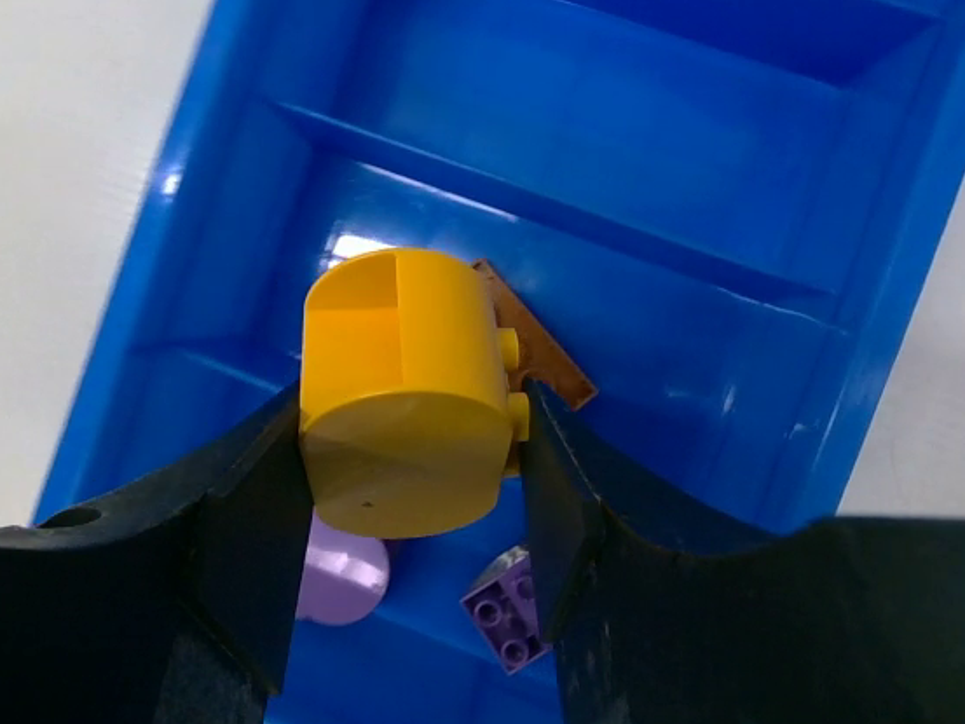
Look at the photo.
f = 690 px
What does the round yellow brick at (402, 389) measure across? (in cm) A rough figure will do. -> approx. 4 centimetres
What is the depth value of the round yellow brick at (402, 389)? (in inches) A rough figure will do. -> approx. 4 inches
